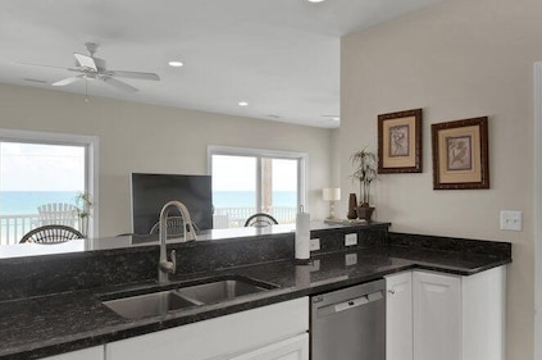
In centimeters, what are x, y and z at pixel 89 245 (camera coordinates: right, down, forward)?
(-91, 33, 205)

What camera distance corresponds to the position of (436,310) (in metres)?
2.28

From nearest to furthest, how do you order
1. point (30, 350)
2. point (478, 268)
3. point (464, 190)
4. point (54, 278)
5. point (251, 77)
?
point (30, 350), point (54, 278), point (478, 268), point (464, 190), point (251, 77)

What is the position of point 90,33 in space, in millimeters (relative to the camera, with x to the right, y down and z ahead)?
(-1538, -1241, 3569)

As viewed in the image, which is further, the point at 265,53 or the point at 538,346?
the point at 265,53

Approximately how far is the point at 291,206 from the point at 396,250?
18.4 ft

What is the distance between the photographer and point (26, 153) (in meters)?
5.55

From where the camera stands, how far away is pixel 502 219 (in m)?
2.58

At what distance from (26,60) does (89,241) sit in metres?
3.07

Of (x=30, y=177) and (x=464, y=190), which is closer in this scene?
(x=464, y=190)

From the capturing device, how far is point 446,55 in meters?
2.90

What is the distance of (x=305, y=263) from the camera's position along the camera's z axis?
2410 millimetres

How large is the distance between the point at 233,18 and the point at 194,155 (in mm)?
3905

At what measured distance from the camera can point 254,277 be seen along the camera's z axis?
2.07 m

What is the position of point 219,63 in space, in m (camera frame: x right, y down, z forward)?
(-0.54, -1.23, 4.40)

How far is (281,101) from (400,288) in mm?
4418

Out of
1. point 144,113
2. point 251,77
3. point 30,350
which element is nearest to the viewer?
point 30,350

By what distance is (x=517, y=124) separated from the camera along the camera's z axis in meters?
2.54

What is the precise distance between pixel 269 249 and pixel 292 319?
723mm

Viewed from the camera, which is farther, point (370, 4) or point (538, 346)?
point (370, 4)

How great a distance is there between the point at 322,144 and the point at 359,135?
5.41 m

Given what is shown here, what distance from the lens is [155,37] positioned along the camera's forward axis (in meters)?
3.67

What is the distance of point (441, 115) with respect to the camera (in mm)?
2929
